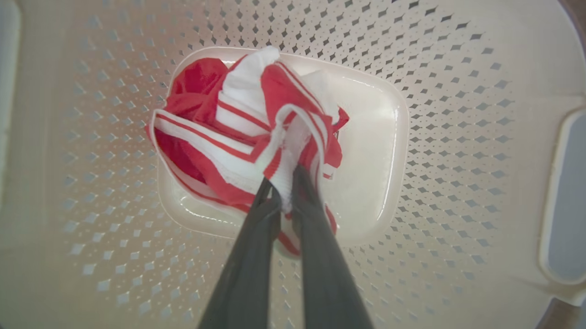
line length the surface at x=147, y=180 to the surface at x=389, y=39 - 9 in
the surface at x=305, y=49 depth from viewpoint - 8 in
the surface at x=147, y=180 observed depth - 7 in
